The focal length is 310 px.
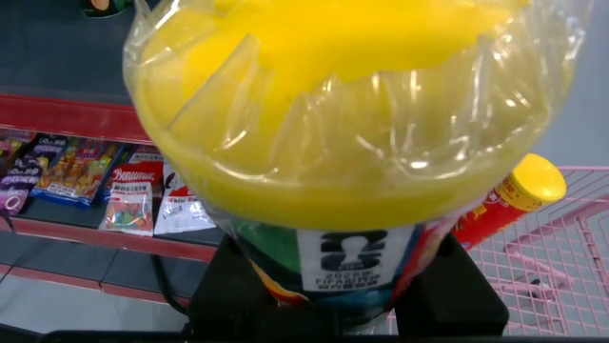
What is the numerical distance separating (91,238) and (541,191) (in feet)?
2.770

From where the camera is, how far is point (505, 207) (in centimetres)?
40.8

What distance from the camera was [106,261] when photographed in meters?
1.063

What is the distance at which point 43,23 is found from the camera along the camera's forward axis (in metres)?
0.414

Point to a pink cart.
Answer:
[561, 257]

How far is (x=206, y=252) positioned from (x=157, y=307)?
519 millimetres

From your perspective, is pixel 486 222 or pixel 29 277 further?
pixel 29 277

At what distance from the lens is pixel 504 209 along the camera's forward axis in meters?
0.410

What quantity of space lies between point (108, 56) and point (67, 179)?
51.6cm

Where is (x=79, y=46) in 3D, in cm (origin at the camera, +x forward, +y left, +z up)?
(37.8, 27.0, 15.2)

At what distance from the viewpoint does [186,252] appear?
27.13 inches

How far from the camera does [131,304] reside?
1042mm

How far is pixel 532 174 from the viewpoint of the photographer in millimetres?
380

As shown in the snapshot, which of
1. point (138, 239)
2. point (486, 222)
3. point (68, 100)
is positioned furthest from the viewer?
point (138, 239)

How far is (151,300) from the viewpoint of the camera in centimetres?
103.6

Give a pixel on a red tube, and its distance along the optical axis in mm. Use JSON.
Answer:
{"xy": [509, 195], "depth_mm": 393}

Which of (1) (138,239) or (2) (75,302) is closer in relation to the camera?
(1) (138,239)

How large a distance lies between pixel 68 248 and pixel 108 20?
99.7 centimetres

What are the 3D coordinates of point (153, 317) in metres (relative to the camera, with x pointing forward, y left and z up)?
(1.019, 0.484, -0.475)
